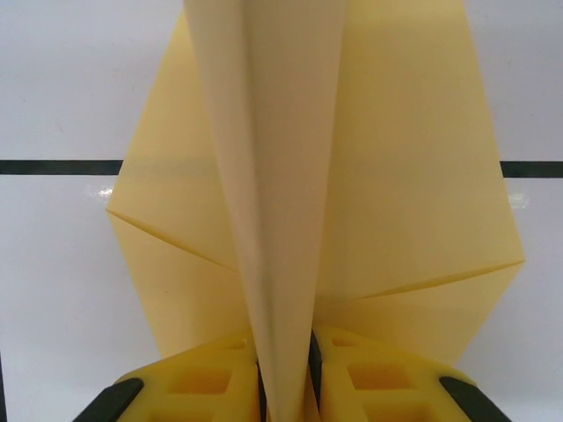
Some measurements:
The distance separating the paper plane at column 413, row 176 from the fingertips is 5.4 cm.
